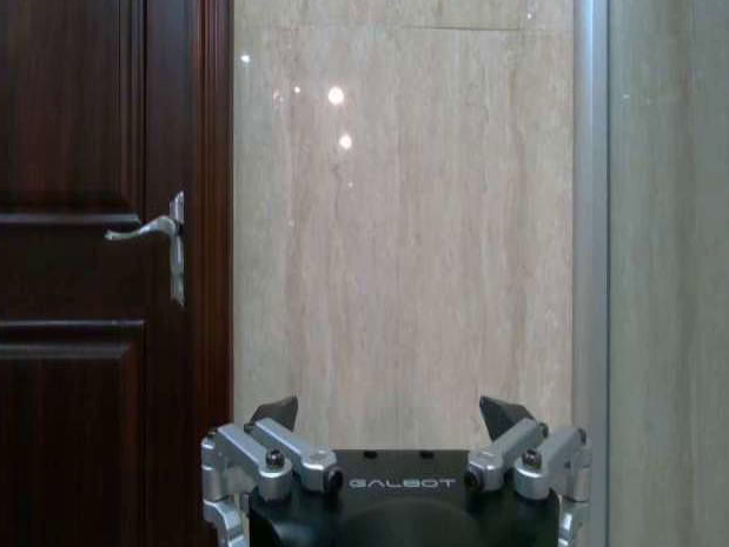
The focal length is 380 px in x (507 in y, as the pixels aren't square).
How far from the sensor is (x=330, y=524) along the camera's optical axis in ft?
0.379

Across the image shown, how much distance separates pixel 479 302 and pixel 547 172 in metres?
0.184

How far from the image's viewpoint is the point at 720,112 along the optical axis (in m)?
0.579

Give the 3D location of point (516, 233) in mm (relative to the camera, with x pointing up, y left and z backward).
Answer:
(46, -234, -580)

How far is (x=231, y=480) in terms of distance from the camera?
0.487ft

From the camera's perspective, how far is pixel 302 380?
0.572 metres

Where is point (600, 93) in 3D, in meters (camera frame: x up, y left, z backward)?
(0.198, -0.345, -0.550)

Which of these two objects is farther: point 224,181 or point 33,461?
point 33,461

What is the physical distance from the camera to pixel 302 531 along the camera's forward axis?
11.6 centimetres

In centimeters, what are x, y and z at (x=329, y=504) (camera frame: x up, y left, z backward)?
(-5.6, 1.1, -12.2)

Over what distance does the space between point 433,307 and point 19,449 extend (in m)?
0.740

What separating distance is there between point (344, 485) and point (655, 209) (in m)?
0.653

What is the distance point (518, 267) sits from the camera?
0.580 meters

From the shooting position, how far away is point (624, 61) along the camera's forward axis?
55.3 centimetres

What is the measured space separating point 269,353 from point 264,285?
0.253 ft

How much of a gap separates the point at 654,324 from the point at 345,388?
1.584 ft

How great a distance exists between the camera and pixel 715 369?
0.581 metres

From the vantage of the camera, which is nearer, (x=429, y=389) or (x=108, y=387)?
(x=429, y=389)

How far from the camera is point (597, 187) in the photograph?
21.66 inches

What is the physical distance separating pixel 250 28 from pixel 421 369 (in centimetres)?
46.6

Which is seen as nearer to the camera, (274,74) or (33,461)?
(274,74)
